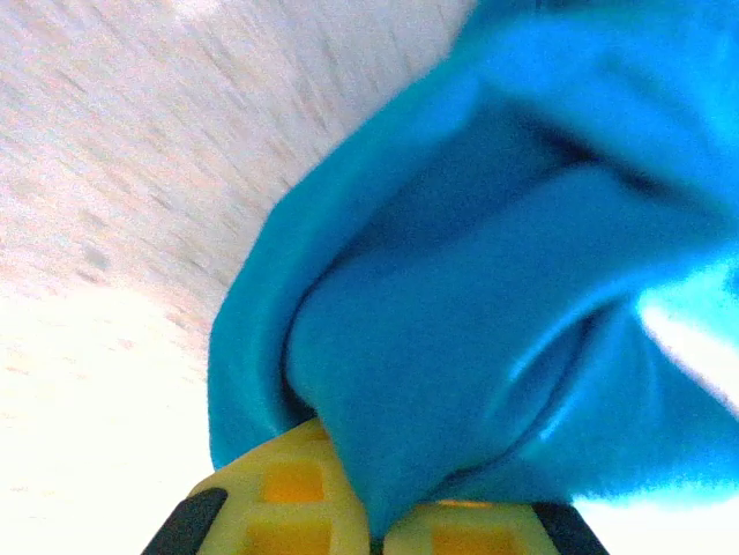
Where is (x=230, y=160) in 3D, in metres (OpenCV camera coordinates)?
(-0.045, -0.038, 0.146)

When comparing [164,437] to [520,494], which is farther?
[164,437]

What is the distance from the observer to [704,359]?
19.0cm

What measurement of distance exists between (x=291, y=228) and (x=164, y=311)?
5.1 cm

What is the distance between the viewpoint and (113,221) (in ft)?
0.463

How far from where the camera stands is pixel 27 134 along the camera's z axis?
13.4 cm

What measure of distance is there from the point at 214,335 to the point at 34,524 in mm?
84

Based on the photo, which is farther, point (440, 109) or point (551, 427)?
point (440, 109)

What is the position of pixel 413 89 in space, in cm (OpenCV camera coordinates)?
(1.5, -6.4, 15.4)

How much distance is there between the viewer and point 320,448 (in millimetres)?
76

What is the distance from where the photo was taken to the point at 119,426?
147mm

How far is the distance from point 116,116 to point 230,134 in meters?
0.034

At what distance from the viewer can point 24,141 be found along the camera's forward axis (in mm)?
134

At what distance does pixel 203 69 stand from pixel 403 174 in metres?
0.072

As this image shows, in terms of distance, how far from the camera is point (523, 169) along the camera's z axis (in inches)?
6.20

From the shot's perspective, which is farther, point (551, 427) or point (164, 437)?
point (164, 437)

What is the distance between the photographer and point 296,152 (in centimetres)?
15.0
